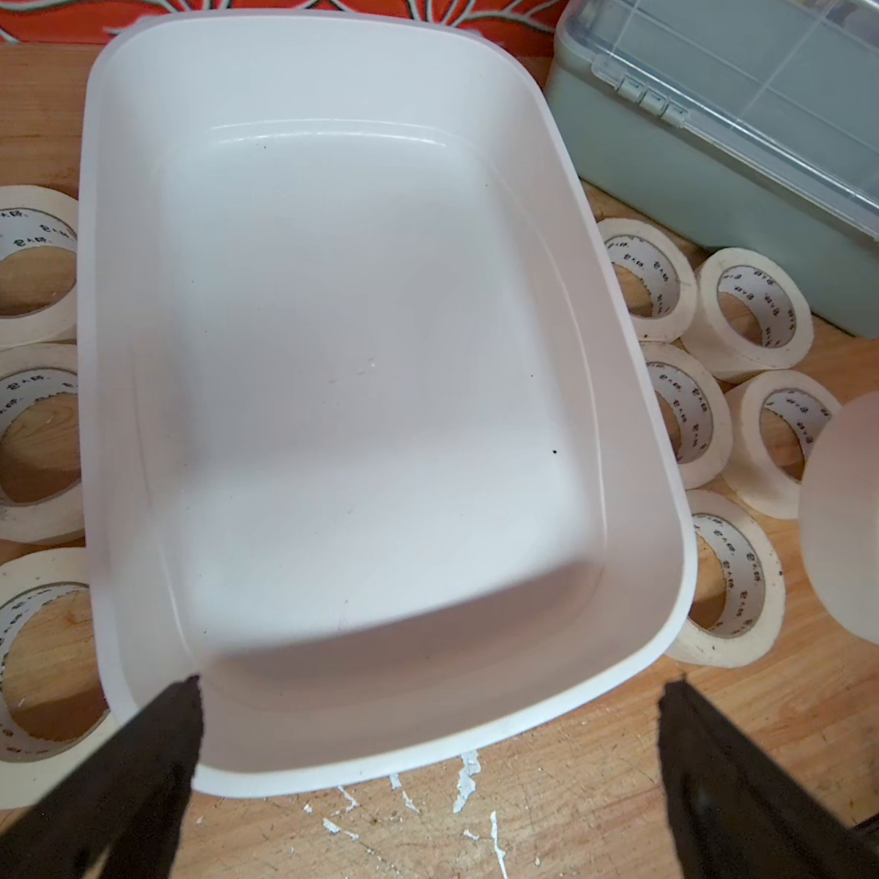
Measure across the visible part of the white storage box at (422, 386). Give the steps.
True size: about 33.2 cm
Edge pixels: (81, 418), (642, 366)
Apparent size = sqrt((642 - 81)^2 + (418 - 366)^2) = 563 px
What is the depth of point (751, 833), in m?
0.065
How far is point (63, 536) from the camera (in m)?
0.292
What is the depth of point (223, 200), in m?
0.402
